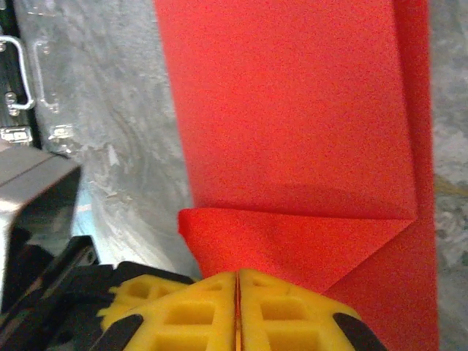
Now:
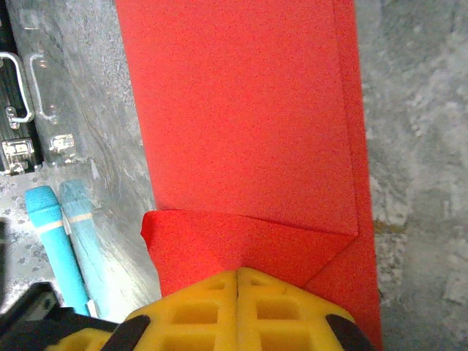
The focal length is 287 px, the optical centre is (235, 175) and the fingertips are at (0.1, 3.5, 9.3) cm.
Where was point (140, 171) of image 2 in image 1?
[176, 153]
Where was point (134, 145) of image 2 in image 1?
[171, 127]
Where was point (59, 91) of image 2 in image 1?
[74, 76]
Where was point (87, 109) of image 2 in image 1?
[110, 93]
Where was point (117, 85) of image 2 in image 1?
[155, 66]
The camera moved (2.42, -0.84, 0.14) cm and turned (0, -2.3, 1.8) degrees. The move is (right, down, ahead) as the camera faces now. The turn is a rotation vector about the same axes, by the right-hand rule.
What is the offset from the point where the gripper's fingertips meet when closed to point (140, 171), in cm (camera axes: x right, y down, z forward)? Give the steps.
In image 1: (176, 153)
Lens distortion: small
Corrected for the turn = (176, 153) rotated by (0, 2.3, -1.8) degrees = (187, 155)
Shift in x = 187 − 140 = 47 px
Pixels from centre = 187 − 235 = -48 px
Depth = (focal length × move right − pixels from centre × move ahead) / shift = (287 × 2.42 − (-48) × 0.14) / 47 = (694.54 − (-6.72)) / 47 = 701.26 / 47 = 14.9 cm
Right of the camera = (x − centre x) × depth / focal length = (140 − 235) × 14.9 / 287 = -4.9 cm
Down from the camera = (y − centre y) × depth / focal length = (171 − 175) × 14.9 / 287 = -0.2 cm
From the fingertips = (right, down, depth) − fingertips = (-4.9, -0.2, 14.9) − (0.1, 3.5, 9.3) = (-5.0, -3.7, 5.6) cm
Would the fingertips close on that exact spot? no
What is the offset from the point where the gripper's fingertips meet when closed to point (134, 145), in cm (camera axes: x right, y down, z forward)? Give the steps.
In image 1: (171, 127)
Lens distortion: small
Corrected for the turn = (171, 127) rotated by (0, 2.3, -1.8) degrees = (182, 129)
Shift in x = 182 − 134 = 48 px
Pixels from centre = 182 − 235 = -53 px
Depth = (focal length × move right − pixels from centre × move ahead) / shift = (287 × 2.42 − (-53) × 0.14) / 48 = (694.54 − (-7.42)) / 48 = 701.96 / 48 = 14.6 cm
Right of the camera = (x − centre x) × depth / focal length = (134 − 235) × 14.6 / 287 = -5.1 cm
Down from the camera = (y − centre y) × depth / focal length = (145 − 175) × 14.6 / 287 = -1.5 cm
From the fingertips = (right, down, depth) − fingertips = (-5.1, -1.5, 14.6) − (0.1, 3.5, 9.3) = (-5.2, -5.0, 5.3) cm
Would the fingertips close on that exact spot? no
